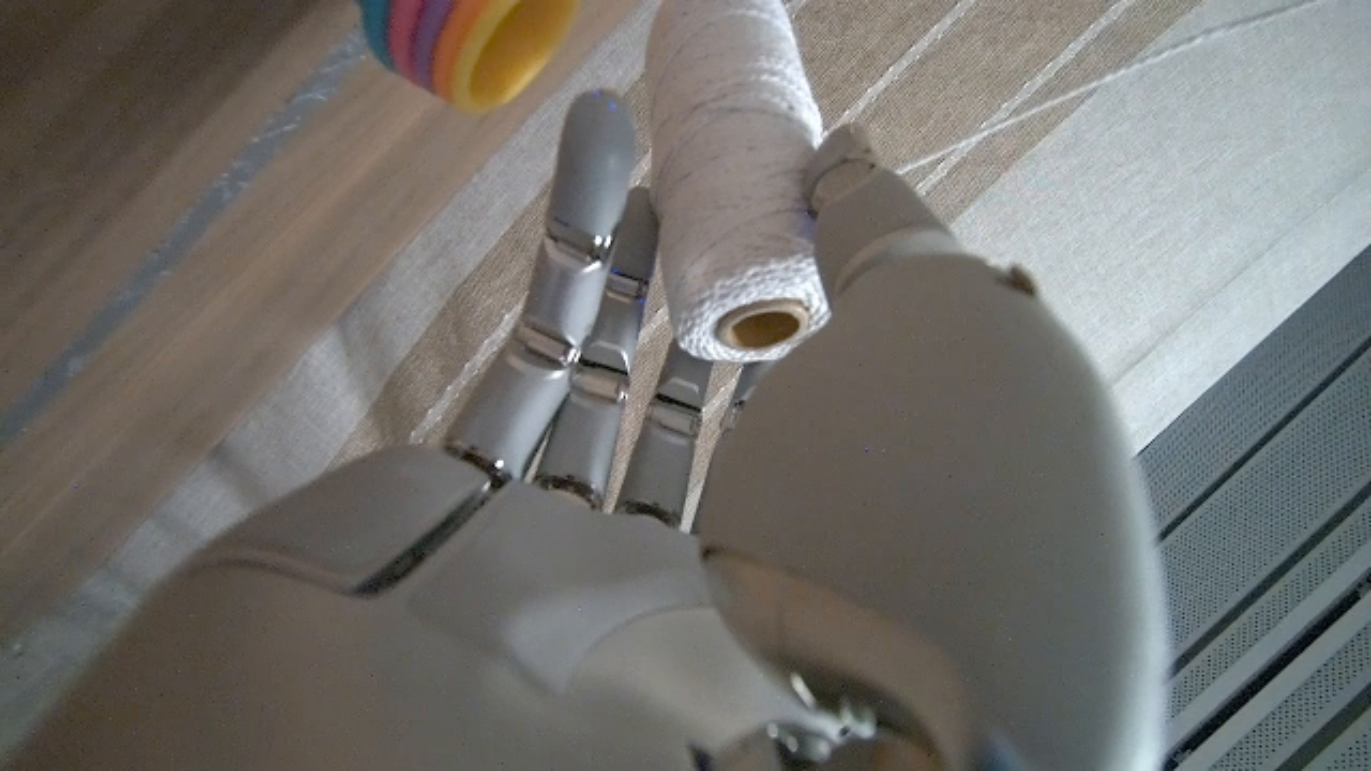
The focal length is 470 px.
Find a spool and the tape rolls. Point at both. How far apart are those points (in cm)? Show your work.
Spool: pixel (731, 183), depth ~ 11.2 cm
Tape rolls: pixel (476, 35), depth ~ 12.5 cm
Offset across the image ~ 7.8 cm
Depth offset = 12.5 - 11.2 = 1.3 cm
Total distance = sqrt(offset across the image**2 + depth offset**2) = sqrt(7.8**2 + 1.3**2) = 7.9 cm
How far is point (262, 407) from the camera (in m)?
0.433
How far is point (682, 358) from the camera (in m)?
0.140
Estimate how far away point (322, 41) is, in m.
0.177
